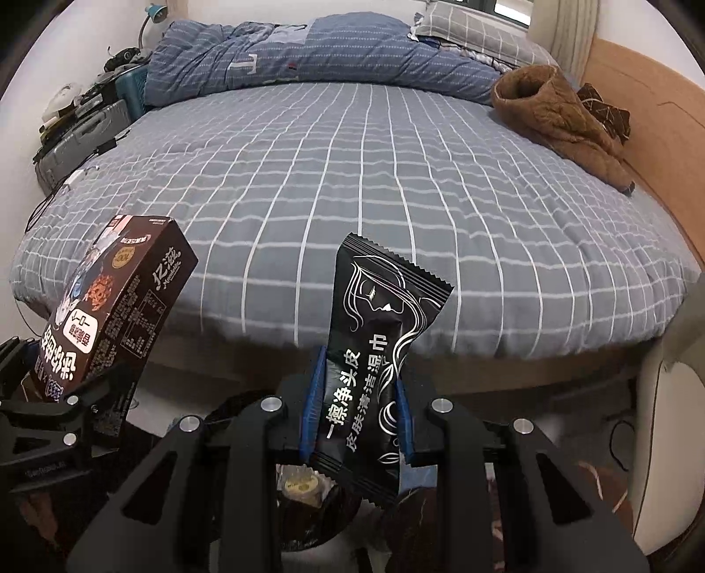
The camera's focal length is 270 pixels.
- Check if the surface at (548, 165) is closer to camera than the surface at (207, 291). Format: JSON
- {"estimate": false}
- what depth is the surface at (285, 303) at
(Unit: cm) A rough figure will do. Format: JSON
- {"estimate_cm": 22}
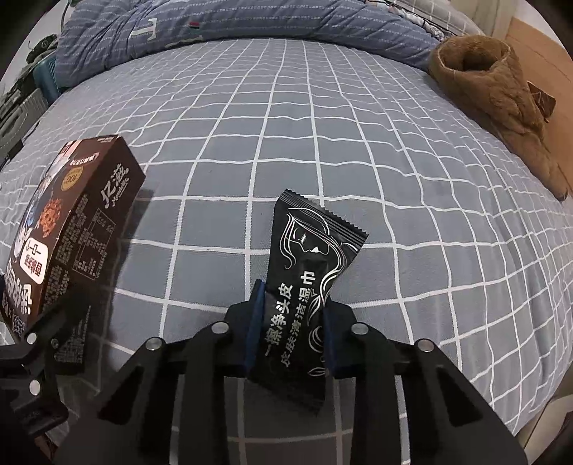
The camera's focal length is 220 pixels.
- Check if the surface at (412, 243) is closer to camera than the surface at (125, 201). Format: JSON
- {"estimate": false}
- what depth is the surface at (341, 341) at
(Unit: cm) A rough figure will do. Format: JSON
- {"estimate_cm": 7}
